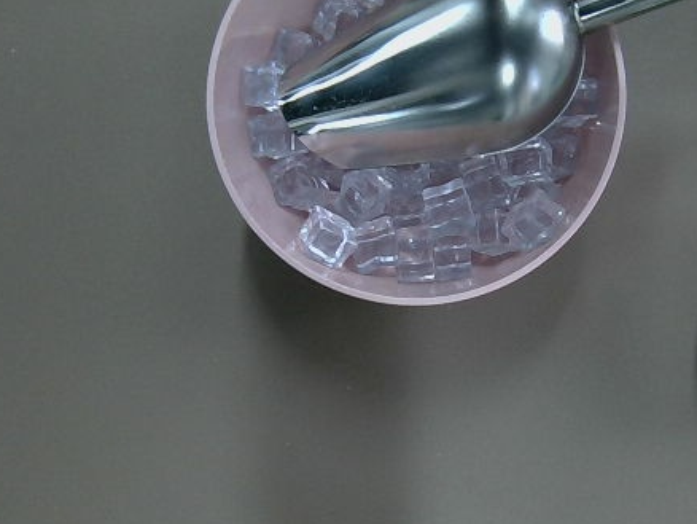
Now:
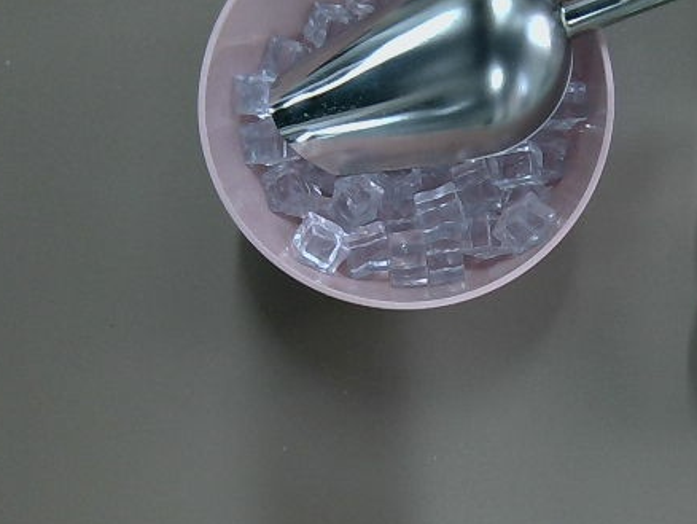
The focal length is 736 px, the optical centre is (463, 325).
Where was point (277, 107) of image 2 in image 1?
[286, 99]
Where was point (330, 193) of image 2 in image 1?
[337, 187]
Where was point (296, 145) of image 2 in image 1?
[305, 138]
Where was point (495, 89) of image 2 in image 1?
[506, 85]
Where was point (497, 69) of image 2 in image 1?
[508, 64]
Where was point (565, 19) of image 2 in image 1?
[578, 15]
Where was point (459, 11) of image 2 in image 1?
[471, 5]
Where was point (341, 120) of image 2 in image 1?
[350, 113]
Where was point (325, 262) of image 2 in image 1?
[331, 256]
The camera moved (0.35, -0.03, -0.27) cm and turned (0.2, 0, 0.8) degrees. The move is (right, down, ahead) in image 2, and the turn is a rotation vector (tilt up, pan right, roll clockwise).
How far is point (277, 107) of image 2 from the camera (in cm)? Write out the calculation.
Same point in image 1: (286, 99)
Lens distortion: small
Without the rotation = (286, 99) rotated by (-0.2, 0, -0.8) degrees = (283, 104)
Parallax in x = 283 - 277 = 6 px, too small to triangulate
Depth ≈ 35.6 cm
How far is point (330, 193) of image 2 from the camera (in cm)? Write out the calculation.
Same point in image 1: (337, 187)
Lens distortion: small
Without the rotation = (337, 187) rotated by (-0.2, 0, -0.8) degrees = (335, 191)
Parallax in x = 335 - 330 = 5 px, too small to triangulate
Depth ≈ 38.9 cm
